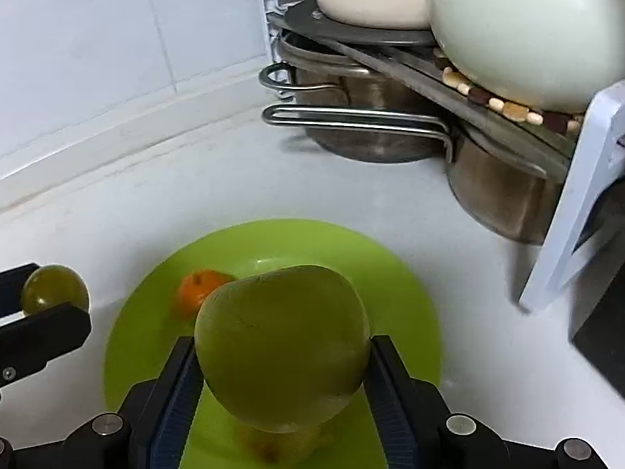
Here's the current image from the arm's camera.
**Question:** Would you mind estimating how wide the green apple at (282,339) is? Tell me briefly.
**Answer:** A grasp on the green apple at (282,339) requires a jaw opening of about 4.4 centimetres.

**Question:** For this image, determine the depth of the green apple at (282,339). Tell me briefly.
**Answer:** The camera is separated from the green apple at (282,339) by 9.4 centimetres.

